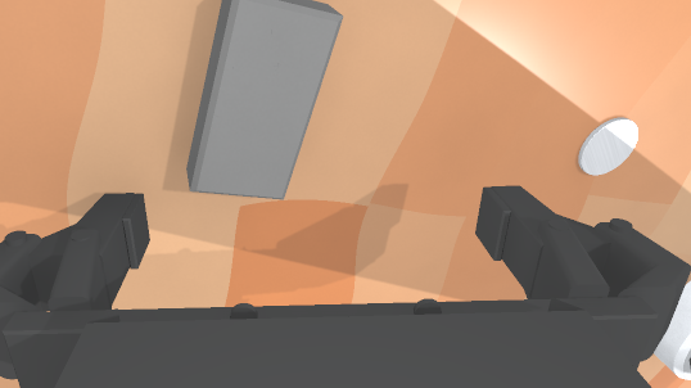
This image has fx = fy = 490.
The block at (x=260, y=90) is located 0.041 metres from the end effector's fingertips.
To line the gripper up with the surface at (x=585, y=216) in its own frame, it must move 0.036 metres down.
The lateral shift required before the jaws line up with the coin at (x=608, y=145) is 0.118 metres right.
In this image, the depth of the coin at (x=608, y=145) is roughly 0.189 metres.
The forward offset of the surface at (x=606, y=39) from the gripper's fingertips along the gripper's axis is 0.040 metres.
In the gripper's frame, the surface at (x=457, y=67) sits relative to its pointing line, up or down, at 0.037 metres up.
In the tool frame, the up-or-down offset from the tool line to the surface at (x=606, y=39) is 0.043 metres up.
